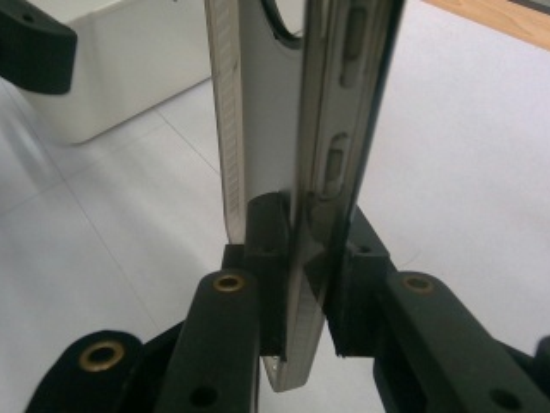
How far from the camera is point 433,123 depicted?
293 millimetres

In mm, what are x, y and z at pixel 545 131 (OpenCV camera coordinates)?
(201, -56, 282)

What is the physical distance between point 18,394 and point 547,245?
1.026 feet

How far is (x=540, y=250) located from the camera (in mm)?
226

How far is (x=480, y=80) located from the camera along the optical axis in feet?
1.050

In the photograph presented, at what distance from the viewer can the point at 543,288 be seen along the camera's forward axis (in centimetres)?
21.3

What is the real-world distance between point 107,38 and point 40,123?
122mm

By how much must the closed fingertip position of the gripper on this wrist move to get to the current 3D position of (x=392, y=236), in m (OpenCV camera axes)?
(0.068, 0.012, 0.124)

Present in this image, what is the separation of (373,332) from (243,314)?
0.031 metres

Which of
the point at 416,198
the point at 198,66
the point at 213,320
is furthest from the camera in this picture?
the point at 198,66

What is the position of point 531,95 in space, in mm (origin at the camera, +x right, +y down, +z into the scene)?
(207, -89, 305)

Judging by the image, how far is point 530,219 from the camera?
23.9 centimetres

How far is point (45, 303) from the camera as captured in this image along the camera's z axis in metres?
0.223

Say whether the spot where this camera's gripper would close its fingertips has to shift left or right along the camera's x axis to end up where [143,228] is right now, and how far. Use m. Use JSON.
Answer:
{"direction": "left", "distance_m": 0.095}

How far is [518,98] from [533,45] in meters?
0.081

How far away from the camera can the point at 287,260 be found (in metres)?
0.079

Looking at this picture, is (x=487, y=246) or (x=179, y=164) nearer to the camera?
(x=487, y=246)

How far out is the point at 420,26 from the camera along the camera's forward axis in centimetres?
37.1

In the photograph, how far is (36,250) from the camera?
245 mm

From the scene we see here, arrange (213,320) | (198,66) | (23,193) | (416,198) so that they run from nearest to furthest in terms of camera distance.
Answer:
(213,320) < (416,198) < (23,193) < (198,66)

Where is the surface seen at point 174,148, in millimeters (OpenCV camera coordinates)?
(-79, -45, 292)

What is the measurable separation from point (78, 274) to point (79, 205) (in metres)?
0.056

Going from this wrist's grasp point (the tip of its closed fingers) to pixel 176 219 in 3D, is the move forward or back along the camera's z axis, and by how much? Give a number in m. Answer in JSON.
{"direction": "forward", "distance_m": 0.141}

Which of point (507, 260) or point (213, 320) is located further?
point (507, 260)

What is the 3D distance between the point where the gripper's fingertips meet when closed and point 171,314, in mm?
135

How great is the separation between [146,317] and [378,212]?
0.159 metres

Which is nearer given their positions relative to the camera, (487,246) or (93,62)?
(487,246)
